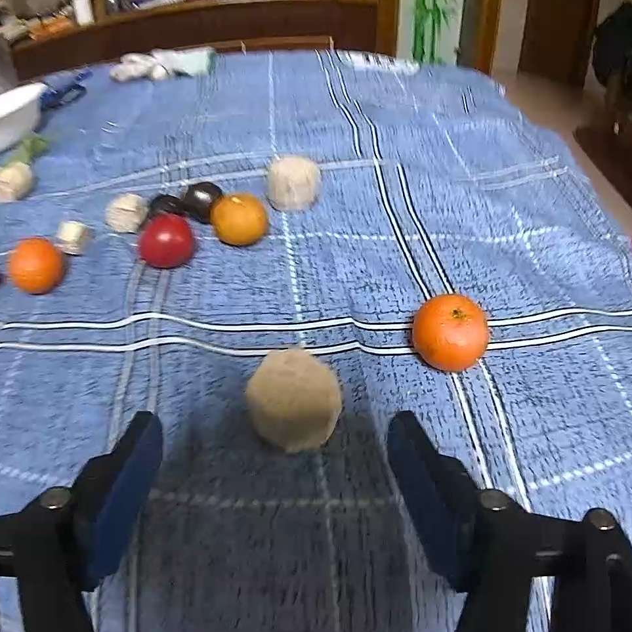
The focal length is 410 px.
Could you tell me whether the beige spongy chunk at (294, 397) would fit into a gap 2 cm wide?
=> Nope.
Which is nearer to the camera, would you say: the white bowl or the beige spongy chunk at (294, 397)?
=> The beige spongy chunk.
